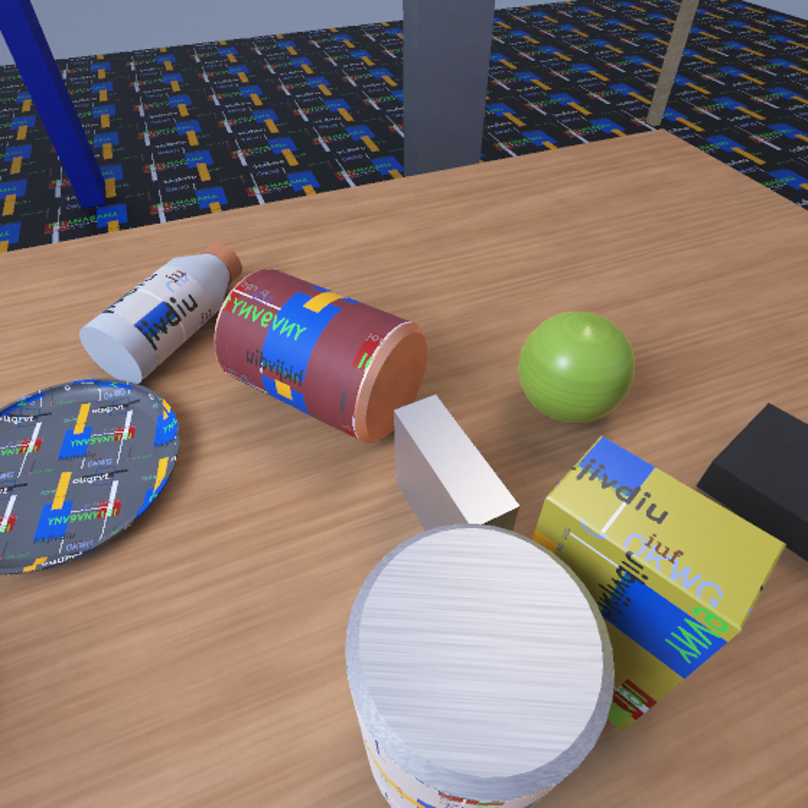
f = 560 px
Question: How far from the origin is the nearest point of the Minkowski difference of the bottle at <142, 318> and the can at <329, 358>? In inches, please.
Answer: 1.9

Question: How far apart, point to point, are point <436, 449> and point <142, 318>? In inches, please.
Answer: 8.6

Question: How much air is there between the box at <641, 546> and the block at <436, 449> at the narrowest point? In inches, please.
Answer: 0.7

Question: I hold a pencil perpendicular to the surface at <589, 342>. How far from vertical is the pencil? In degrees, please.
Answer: 22

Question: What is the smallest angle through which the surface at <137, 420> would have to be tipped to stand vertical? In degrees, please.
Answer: 90

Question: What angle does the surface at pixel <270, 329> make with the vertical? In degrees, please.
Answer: 51

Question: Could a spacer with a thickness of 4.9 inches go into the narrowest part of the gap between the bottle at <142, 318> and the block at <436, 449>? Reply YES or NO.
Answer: YES

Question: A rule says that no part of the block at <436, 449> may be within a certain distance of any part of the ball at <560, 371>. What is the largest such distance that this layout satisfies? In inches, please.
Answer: 2.6

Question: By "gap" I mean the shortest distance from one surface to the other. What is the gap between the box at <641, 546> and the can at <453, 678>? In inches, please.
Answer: 0.4

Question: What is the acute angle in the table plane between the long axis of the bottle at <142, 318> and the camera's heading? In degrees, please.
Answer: 25

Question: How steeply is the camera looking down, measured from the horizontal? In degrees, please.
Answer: 47

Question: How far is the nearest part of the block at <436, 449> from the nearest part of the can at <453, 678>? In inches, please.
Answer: 1.0

